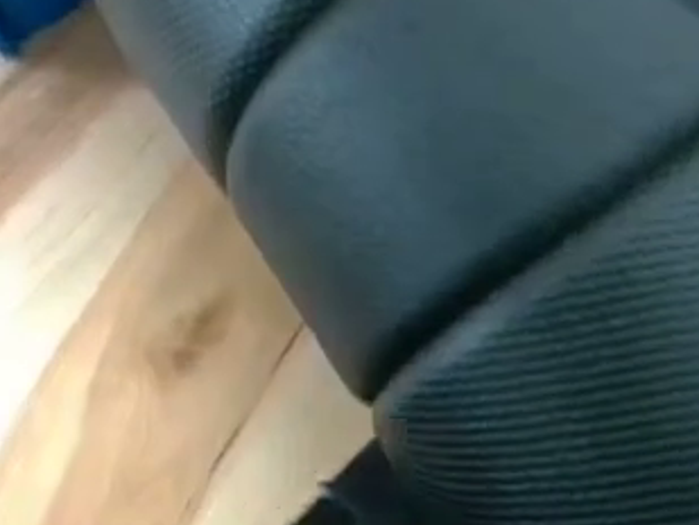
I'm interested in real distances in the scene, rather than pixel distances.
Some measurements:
The estimated distance from the spot at (130, 254) to the spot at (225, 340) is 0.026m.
From where the picture was taken, the spot at (75, 394) is about 0.143m away.
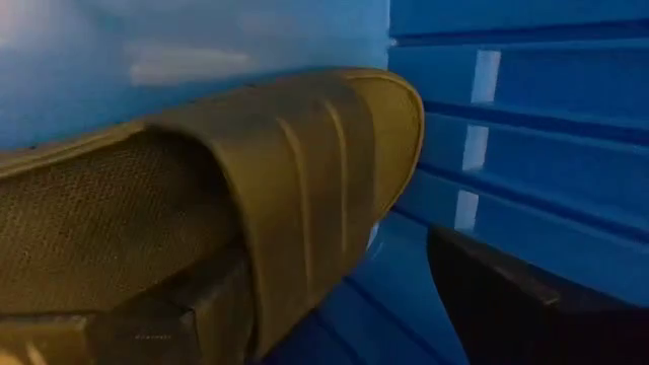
The estimated distance from the black slide at (255, 204) to the spot at (106, 257) is 0.044m.
From where the picture was taken, the spot at (453, 90) is about 0.138m away.
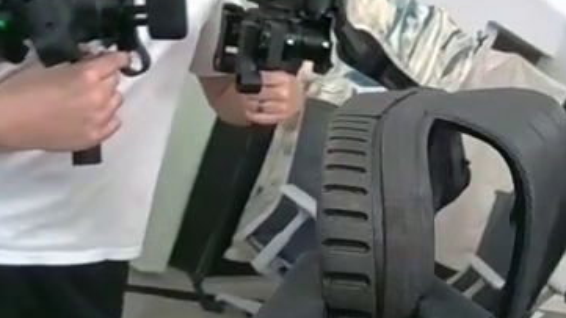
The estimated distance from the white shirt at (30, 202) to the spot at (359, 116) is 0.709m.
From where the picture was taken, the spot at (273, 190) is about 2.232m away.
